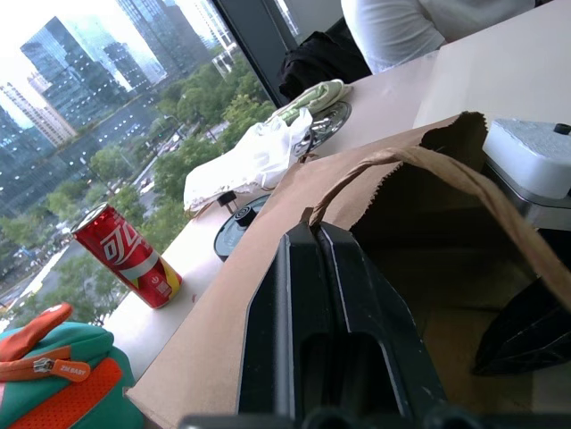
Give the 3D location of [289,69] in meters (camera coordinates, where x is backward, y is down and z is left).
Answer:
(-0.858, -0.366, -0.019)

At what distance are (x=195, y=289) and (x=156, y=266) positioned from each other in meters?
0.059

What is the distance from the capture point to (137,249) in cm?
44.7

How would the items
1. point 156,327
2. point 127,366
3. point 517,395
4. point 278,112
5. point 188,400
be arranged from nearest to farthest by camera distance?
point 188,400
point 517,395
point 127,366
point 156,327
point 278,112

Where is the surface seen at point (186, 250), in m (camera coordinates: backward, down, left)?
(-0.575, 0.051, 0.155)

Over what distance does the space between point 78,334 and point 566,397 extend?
1.086 feet

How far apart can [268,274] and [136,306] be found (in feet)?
1.673

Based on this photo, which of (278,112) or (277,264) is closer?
(277,264)

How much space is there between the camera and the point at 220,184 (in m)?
0.597

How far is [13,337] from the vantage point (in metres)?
0.299

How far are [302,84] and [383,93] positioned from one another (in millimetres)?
292

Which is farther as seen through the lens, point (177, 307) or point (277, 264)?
point (177, 307)

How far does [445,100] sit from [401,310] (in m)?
0.476

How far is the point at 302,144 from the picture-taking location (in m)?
0.566

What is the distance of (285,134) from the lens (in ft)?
1.887

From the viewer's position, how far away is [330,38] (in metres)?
0.913

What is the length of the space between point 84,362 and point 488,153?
312 millimetres

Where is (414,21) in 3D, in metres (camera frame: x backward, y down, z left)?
(-0.701, -0.400, -0.268)

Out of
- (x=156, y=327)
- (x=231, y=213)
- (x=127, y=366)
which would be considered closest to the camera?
(x=127, y=366)

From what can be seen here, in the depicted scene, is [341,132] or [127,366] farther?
[341,132]

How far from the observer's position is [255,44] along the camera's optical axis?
975mm

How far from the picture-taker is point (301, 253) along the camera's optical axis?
72 mm

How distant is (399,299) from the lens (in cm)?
6.8
